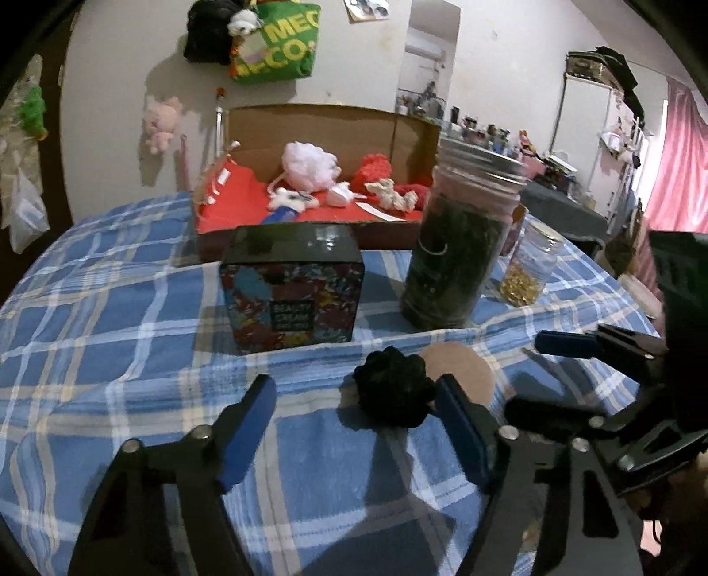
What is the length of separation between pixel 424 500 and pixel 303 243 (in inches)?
5.42

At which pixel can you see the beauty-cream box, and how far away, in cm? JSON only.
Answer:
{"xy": [291, 292], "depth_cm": 12.7}

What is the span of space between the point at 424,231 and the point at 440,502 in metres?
0.153

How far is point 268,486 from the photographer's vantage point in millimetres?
97

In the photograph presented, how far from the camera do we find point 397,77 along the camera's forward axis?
3.096 ft

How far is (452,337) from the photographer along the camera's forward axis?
17.7cm

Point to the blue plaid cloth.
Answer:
[111,309]

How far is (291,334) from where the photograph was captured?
0.147m

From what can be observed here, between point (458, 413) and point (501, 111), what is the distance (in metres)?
1.832

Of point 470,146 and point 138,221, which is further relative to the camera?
point 138,221

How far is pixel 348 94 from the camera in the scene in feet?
3.158

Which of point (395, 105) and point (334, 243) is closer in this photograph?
point (334, 243)

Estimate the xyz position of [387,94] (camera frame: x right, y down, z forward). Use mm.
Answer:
(156, -1020, 1001)

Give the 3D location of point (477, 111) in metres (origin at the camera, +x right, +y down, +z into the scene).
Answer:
(0.701, -1.119, 1.132)

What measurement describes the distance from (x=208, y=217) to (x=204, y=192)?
0.028m

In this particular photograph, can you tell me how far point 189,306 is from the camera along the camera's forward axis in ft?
0.566

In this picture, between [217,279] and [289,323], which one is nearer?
[289,323]

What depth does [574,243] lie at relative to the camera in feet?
3.716

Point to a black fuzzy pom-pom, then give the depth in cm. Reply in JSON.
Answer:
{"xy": [394, 391], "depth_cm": 11.9}

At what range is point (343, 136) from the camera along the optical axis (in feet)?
1.276
